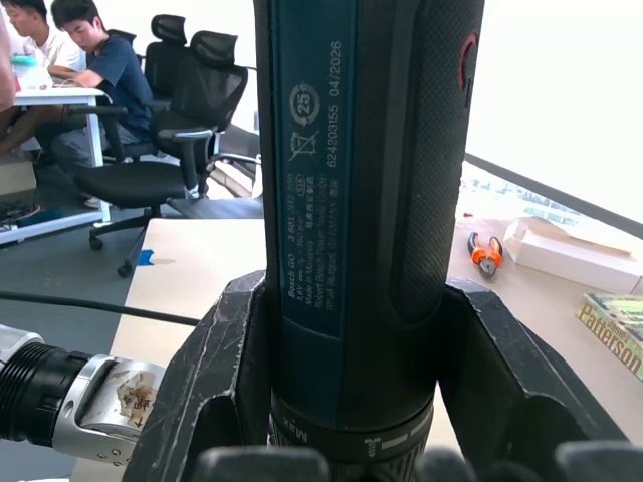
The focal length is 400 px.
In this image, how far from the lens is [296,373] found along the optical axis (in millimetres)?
77

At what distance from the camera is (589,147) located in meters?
0.915

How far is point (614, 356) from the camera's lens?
1.495 feet

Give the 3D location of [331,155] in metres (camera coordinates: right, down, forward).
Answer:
(0.001, -0.013, 0.060)

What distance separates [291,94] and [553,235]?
0.708 m

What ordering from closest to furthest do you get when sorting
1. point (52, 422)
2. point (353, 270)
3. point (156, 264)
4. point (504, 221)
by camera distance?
point (353, 270)
point (52, 422)
point (156, 264)
point (504, 221)

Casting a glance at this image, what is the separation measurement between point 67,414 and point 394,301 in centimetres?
24.5

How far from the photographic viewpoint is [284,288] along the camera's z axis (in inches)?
2.84

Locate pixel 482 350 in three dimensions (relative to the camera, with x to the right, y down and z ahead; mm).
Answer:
(27, 19, 66)

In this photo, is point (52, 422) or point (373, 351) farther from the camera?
point (52, 422)

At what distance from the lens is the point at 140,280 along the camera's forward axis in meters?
0.486

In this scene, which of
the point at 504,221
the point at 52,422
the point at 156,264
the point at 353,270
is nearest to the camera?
the point at 353,270

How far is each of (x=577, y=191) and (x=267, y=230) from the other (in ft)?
3.516

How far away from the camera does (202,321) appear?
6.9 cm

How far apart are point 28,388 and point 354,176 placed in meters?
0.265

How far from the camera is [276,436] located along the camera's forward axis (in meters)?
0.089

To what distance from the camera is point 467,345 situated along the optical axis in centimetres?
7.1

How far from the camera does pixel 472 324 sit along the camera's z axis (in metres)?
0.071

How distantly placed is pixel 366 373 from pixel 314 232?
0.028 metres

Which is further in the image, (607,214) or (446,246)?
(607,214)

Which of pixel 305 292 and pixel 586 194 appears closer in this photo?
pixel 305 292

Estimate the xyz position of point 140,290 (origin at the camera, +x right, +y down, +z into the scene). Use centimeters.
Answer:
(-21.6, 6.3, 46.7)

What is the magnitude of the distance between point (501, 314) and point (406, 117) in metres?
0.039
